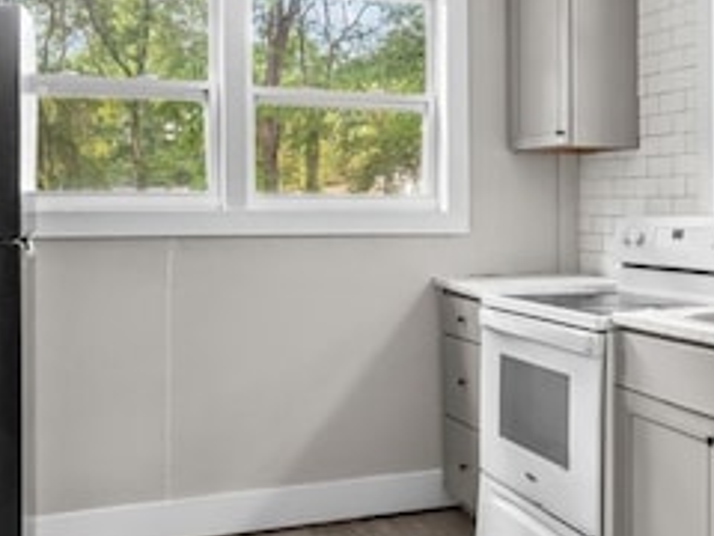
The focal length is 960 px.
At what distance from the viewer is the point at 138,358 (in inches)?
147

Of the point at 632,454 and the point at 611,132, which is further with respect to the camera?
the point at 611,132

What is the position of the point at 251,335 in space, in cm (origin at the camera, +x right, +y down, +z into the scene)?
(-39, 25, 385)

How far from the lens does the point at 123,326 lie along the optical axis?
146 inches

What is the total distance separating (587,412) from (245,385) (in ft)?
5.09

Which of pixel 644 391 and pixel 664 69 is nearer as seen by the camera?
pixel 644 391

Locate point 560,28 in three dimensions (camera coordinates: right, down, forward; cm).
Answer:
(81, -95, 371)

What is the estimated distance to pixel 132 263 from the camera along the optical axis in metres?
3.71

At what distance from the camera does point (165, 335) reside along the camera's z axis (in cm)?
376

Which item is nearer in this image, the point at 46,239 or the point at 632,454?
the point at 632,454

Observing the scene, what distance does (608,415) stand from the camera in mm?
2688

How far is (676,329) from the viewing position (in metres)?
2.40

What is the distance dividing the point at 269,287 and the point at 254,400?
44cm

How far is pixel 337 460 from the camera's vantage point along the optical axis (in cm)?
396

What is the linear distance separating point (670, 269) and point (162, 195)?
6.32 ft

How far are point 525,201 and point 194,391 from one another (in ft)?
5.17

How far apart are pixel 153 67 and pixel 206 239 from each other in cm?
68

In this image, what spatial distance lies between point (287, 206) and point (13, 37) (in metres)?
1.51

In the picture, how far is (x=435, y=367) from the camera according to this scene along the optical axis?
160 inches

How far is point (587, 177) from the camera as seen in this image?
4.14m

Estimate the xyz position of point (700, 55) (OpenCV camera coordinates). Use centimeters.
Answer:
(125, -77, 331)

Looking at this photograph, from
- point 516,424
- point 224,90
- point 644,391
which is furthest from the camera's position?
point 224,90

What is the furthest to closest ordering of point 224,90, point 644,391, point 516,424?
point 224,90 → point 516,424 → point 644,391
